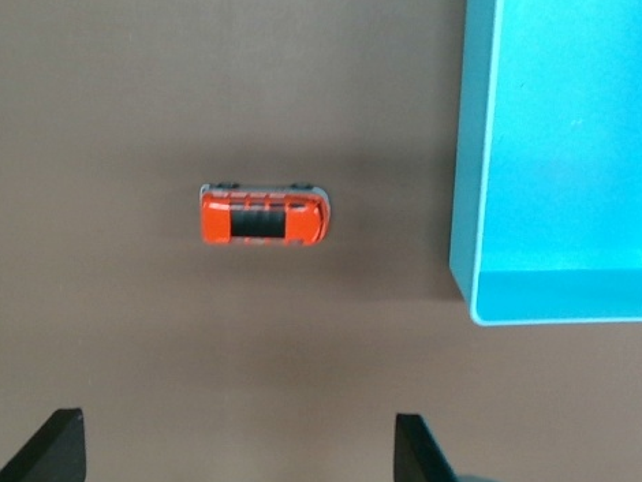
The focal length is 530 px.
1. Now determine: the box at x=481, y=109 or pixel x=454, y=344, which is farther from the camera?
pixel x=454, y=344
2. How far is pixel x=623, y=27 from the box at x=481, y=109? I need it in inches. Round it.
7
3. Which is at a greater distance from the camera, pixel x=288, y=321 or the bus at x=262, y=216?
pixel x=288, y=321
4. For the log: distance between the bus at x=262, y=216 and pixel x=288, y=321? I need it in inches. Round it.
6
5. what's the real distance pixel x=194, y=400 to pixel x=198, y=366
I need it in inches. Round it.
2
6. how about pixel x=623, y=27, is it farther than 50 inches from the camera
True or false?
False
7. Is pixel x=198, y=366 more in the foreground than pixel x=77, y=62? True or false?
False
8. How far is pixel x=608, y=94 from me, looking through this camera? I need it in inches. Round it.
20
